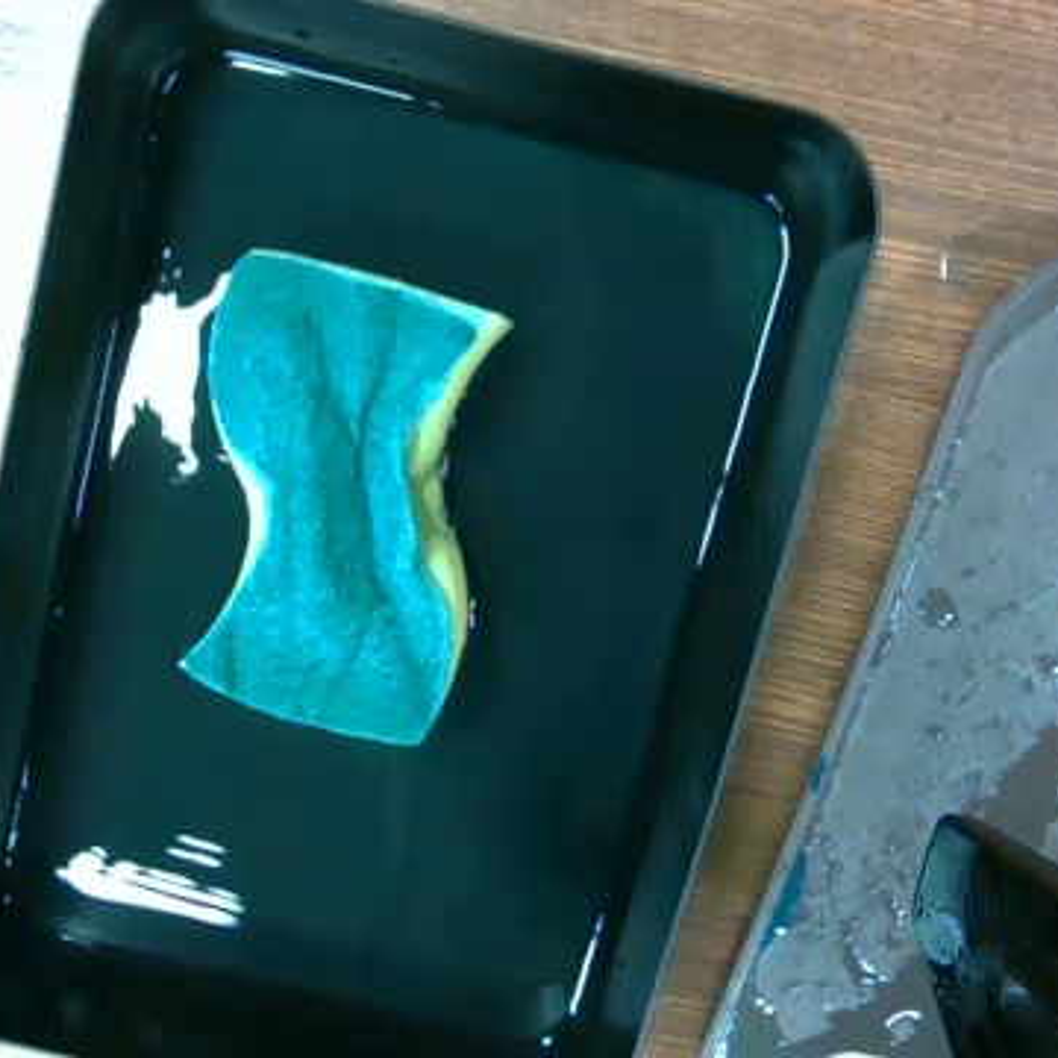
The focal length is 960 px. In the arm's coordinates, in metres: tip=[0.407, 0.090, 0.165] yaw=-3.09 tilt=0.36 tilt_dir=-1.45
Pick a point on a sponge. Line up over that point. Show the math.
Sponge: pixel (348, 354)
Spot straight below the gripper: (456, 612)
Gap right in the picture ≈ -0.027 m
Gap up in the picture ≈ 0.062 m
Picture right, in the arm's axes = (cos(yaw), sin(yaw)) = (cos(-3.09), sin(-3.09)) = (-0.999, -0.052)
Picture up, in the arm's axes = (-sin(yaw), cos(yaw)) = (0.052, -0.999)
Move = gap right × picture right + gap up × picture up = -0.027 × (-0.999, -0.052) + 0.062 × (0.052, -0.999) = (0.030, -0.061) m
New position = tip + move = (0.407, 0.090) + (0.030, -0.061) = (0.437, 0.029) m
Distance to move = √(0.030² + (-0.061)²) = 0.068 m
Lined up already (within 0.02 m)? 0.068 ≥ 0.02, so no
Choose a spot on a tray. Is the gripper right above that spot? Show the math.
Tray: pixel (271, 886)
Spot straight below the gripper: (456, 612)
Gap right in the picture ≈ -0.053 m
Gap up in the picture ≈ -0.087 m
Picture right, in the arm's axes = (cos(yaw), sin(yaw)) = (cos(-3.09), sin(-3.09)) = (-0.999, -0.052)
Picture up, in the arm's axes = (-sin(yaw), cos(yaw)) = (0.052, -0.999)
Move = gap right × picture right + gap up × picture up = -0.053 × (-0.999, -0.052) + (-0.087) × (0.052, -0.999) = (0.048, 0.090) m
New position = tip + move = (0.407, 0.090) + (0.048, 0.090) = (0.455, 0.180) m
Distance to move = √(0.048² + 0.090²) = 0.102 m
Lined up (within 0.02 m)? 0.102 ≥ 0.02, so no
